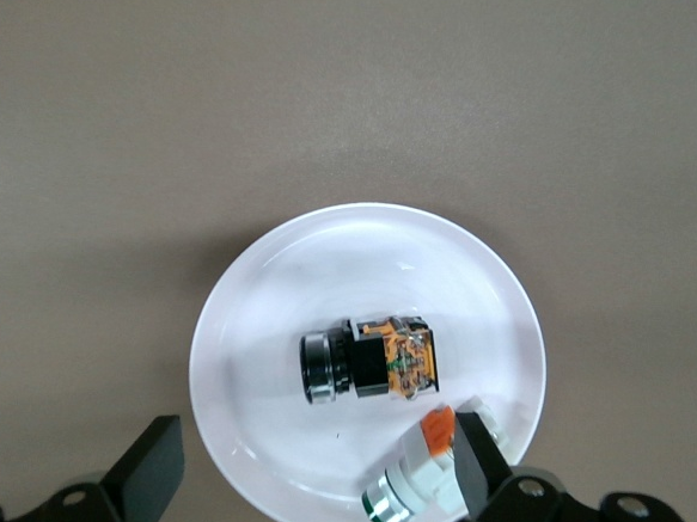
What depth does the camera see the switch at (370, 362) at (millimetres)? Roughly is fine. Leave out the unit. 231
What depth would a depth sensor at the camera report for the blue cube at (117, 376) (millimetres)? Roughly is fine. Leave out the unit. No blue cube in this image.
